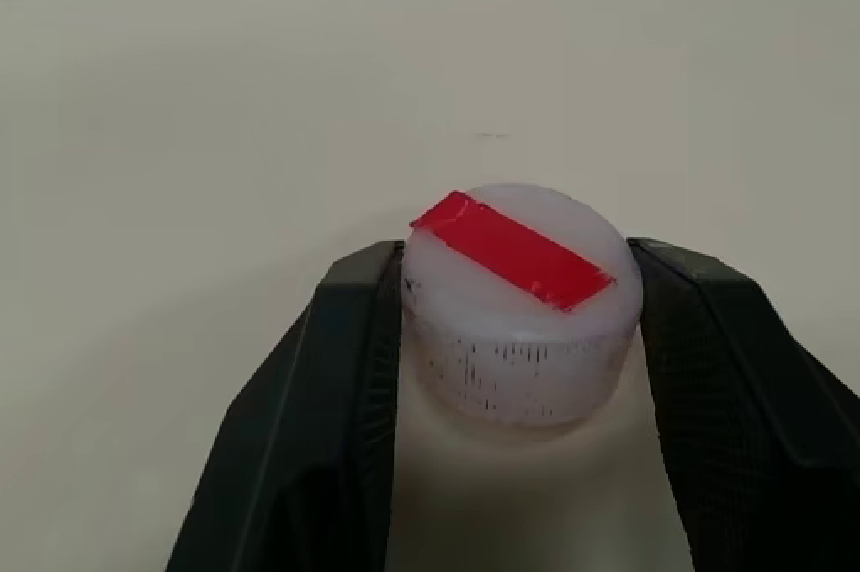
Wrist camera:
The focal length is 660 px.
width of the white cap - 3 cm
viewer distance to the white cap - 9 cm
